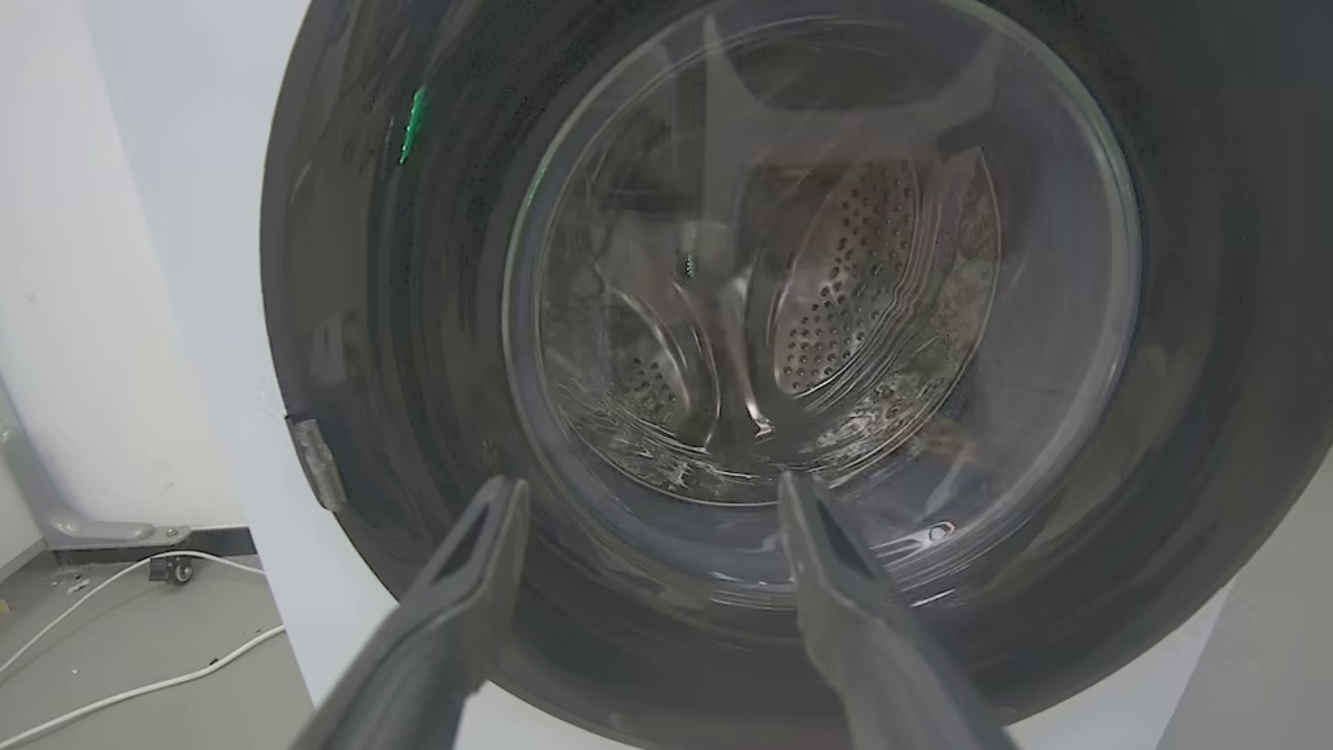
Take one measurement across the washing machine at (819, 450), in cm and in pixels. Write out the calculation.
Real size ≈ 55.3 cm
Edges: (226, 450), (1324, 450)
Size in the image = 1324 − 226 = 1098 px
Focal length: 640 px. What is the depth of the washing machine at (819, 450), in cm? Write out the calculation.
Depth = focal length × real size / size in the image = 640 × 55.3 / 1098 = 32.2 cm
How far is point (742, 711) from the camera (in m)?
0.39
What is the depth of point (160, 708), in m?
0.76
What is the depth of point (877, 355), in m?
0.39
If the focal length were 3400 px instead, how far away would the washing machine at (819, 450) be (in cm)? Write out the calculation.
Depth = focal length × real size / size in the image = 3400 × 55.3 / 1098 = 171.2 cm
